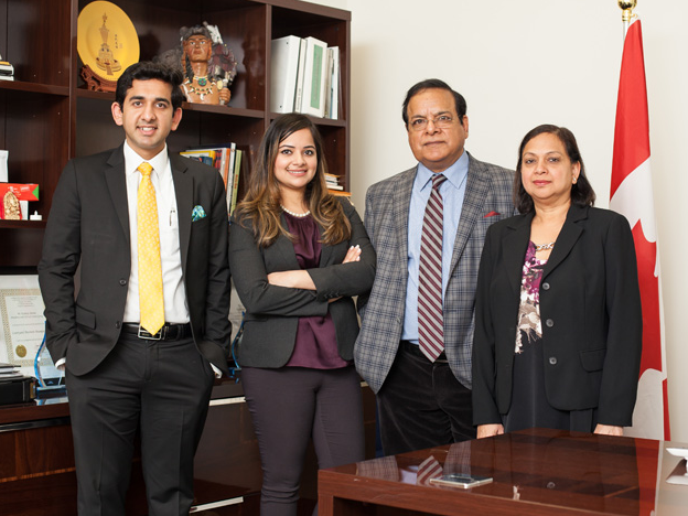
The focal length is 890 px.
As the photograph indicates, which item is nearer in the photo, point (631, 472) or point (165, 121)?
point (631, 472)

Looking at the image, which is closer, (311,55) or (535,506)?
(535,506)

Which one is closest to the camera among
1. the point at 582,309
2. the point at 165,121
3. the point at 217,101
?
the point at 582,309

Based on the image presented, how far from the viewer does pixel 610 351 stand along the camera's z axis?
2251 millimetres

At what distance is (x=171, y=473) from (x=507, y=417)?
1.04 metres

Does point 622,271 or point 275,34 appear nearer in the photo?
point 622,271

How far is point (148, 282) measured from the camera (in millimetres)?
2618

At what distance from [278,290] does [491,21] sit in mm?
1909

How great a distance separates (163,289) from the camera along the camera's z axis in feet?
8.72

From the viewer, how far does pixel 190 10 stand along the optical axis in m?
3.70

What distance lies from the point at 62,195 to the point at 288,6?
1422 millimetres

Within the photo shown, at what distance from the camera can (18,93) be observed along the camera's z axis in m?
3.00

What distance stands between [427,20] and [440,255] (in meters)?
1.79

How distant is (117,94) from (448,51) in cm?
180

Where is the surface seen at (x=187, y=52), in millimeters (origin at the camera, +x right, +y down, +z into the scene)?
(-615, -810, 3512)

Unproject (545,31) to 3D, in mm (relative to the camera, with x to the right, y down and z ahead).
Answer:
(845, -952, 3724)

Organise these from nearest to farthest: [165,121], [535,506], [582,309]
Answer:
[535,506] < [582,309] < [165,121]

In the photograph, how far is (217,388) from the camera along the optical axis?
3.13m

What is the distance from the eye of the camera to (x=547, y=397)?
2258 mm

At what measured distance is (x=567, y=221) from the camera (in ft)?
7.83

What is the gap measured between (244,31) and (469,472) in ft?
8.38

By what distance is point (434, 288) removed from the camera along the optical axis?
2675 millimetres

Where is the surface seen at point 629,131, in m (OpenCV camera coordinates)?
(1.03, -0.45, 3.19)
